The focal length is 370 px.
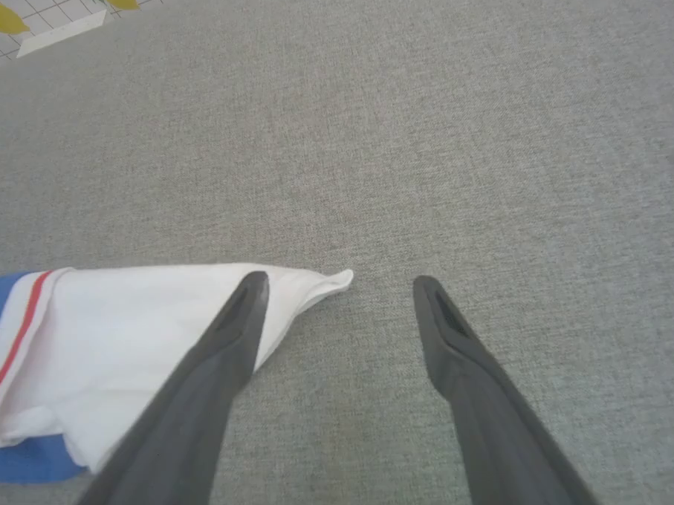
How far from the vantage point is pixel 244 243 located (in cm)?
16.7

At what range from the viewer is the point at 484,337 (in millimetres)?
135

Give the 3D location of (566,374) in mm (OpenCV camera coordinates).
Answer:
(79, 42, 127)

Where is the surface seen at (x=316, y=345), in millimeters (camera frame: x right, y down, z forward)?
(-8, 37, 144)

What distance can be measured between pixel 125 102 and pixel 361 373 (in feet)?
0.710

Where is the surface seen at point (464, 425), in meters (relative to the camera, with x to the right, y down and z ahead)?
(0.026, 0.035, 0.075)

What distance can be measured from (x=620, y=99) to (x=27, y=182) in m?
0.319

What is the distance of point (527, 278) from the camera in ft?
0.459

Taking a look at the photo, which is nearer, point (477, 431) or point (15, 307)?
point (477, 431)

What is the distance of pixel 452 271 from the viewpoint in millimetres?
145

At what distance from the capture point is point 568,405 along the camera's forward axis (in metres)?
0.124

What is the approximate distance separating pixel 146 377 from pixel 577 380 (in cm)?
15.6

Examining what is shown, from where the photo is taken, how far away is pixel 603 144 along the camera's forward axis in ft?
0.505

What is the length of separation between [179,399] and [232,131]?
0.525 feet

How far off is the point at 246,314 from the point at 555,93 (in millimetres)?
168

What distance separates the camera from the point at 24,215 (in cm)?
20.3

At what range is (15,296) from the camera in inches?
5.77

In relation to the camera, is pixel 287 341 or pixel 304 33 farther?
pixel 304 33

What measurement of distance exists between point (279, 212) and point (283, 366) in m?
0.069

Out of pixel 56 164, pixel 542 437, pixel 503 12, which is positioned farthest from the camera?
pixel 56 164

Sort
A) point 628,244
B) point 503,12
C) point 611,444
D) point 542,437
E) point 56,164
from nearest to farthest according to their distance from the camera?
point 542,437, point 611,444, point 628,244, point 503,12, point 56,164

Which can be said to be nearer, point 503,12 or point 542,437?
point 542,437

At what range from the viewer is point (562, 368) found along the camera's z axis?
0.128 m
